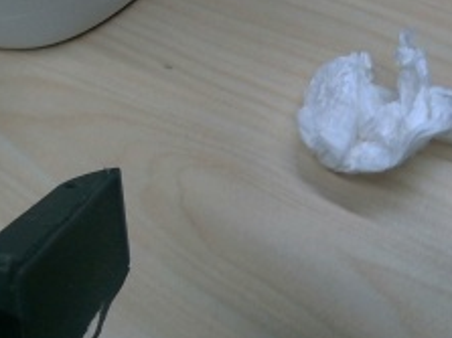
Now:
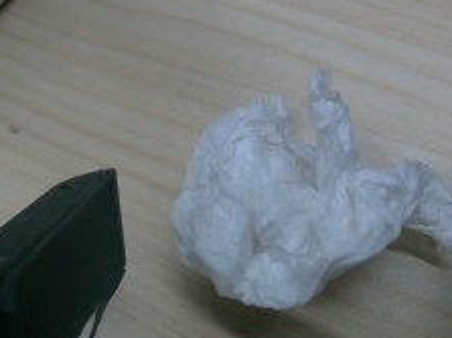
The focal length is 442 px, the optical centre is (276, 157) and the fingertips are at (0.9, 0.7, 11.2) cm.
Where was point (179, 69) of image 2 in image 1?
[287, 36]
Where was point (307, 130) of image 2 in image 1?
[383, 78]
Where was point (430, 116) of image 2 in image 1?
out of view
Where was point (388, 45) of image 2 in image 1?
[438, 31]
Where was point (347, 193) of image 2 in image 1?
[424, 99]
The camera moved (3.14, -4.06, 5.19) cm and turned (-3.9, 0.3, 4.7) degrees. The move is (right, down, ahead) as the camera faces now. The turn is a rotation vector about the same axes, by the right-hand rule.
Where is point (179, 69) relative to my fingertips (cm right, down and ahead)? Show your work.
In image 1: (287, 36)
Lens distortion: small
Without the rotation = (287, 36) rotated by (3.9, -0.3, -4.7) degrees = (273, 3)
Disparity in x = 273 - 179 = 94 px
Pixels from centre = 273 - 276 = -3 px
Depth = (focal length * move right - pixels from centre * move ahead) / disparity = (442 * 3.14 - (-3) * 5.19) / 94 = (1387.88 - (-15.57)) / 94 = 1403.45 / 94 = 14.9 cm
Right of the camera = (x - centre x) * depth / focal length = (179 - 276) * 14.9 / 442 = -3.3 cm
Down from the camera = (y - centre y) * depth / focal length = (69 - 157) * 14.9 / 442 = -3.0 cm
From the fingertips = (right, down, depth) - fingertips = (-3.3, -3.0, 14.9) - (0.9, 0.7, 11.2) = (-4.2, -3.7, 3.7) cm
Is that point where the fingertips would close? no
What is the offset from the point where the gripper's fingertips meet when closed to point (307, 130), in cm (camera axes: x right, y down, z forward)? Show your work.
In image 1: (383, 78)
Lens distortion: small
Without the rotation = (383, 78) rotated by (3.9, -0.3, -4.7) degrees = (374, 38)
Disparity in y = 38 - 130 = -92 px
Pixels from centre = 38 - 157 = -119 px
Depth = (focal length * move down - pixels from centre * move ahead) / disparity = (442 * (-4.06) - (-119) * 5.19) / (-92) = (-1794.52 - (-617.61)) / (-92) = -1176.91 / (-92) = 12.8 cm
Right of the camera = (x - centre x) * depth / focal length = (307 - 276) * 12.8 / 442 = 0.9 cm
Down from the camera = (y - centre y) * depth / focal length = (130 - 157) * 12.8 / 442 = -0.8 cm
From the fingertips = (right, down, depth) - fingertips = (0.9, -0.8, 12.8) - (0.9, 0.7, 11.2) = (0.0, -1.5, 1.6) cm
Is that point where the fingertips would close? no
